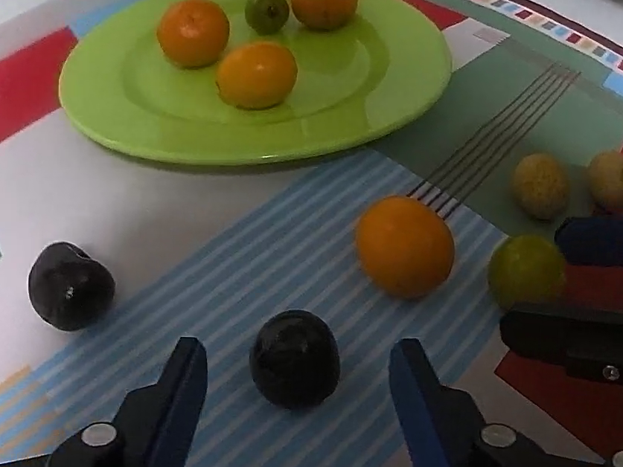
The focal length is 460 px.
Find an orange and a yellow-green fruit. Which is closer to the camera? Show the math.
Orange: at (404, 242), depth ≈ 13.7 cm
Yellow-green fruit: at (540, 186), depth ≈ 16.3 cm
Comparison: 13.7 < 16.3
Closer: orange
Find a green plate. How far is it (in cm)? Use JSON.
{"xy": [367, 78], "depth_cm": 23.1}
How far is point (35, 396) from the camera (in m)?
0.127
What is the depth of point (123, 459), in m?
0.069
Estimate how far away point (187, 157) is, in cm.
17.1
